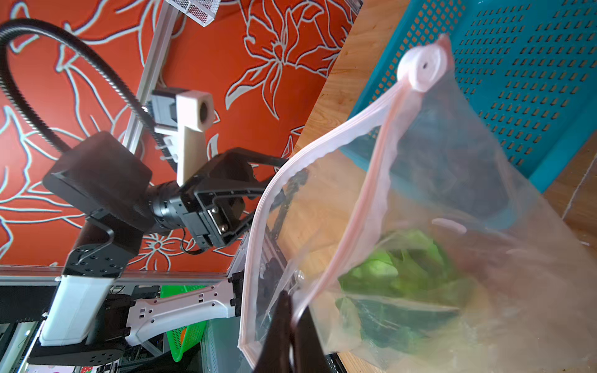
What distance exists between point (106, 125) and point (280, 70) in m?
0.474

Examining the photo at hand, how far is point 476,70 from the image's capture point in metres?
0.337

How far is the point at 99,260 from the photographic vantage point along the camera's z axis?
0.849ft

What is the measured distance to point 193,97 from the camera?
0.197 metres

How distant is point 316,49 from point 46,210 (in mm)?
868

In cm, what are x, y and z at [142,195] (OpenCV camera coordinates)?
(-17.0, 1.5, 23.8)

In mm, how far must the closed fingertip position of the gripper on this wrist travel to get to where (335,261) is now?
40

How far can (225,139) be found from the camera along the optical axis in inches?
25.58

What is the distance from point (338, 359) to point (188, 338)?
0.709 m

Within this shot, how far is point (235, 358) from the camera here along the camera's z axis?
659mm

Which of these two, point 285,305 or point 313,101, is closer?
point 285,305

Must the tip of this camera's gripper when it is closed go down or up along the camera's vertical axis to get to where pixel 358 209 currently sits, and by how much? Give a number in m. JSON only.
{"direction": "up", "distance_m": 0.042}

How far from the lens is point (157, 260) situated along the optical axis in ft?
2.340

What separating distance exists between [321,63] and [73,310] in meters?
0.774

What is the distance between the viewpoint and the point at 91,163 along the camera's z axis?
199 millimetres

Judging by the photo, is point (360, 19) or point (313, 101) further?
point (313, 101)

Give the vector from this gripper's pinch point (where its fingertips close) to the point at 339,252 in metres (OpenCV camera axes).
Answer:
(0.015, -0.029, -0.027)

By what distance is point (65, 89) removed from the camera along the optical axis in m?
0.452

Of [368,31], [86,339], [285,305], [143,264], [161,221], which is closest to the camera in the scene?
[285,305]

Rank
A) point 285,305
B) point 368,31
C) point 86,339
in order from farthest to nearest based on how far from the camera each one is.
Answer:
point 368,31, point 86,339, point 285,305

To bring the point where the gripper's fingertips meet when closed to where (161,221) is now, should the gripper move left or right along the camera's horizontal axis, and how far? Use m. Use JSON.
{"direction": "left", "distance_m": 0.153}

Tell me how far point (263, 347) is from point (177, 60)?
0.625 metres

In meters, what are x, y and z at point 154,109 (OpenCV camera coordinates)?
(-0.138, -0.068, 0.211)

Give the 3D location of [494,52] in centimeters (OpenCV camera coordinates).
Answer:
(31.4, -18.6, 32.3)

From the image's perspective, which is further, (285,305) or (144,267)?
(144,267)

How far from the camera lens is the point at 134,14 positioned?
17.82 inches

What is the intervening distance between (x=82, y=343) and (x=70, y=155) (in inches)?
12.75
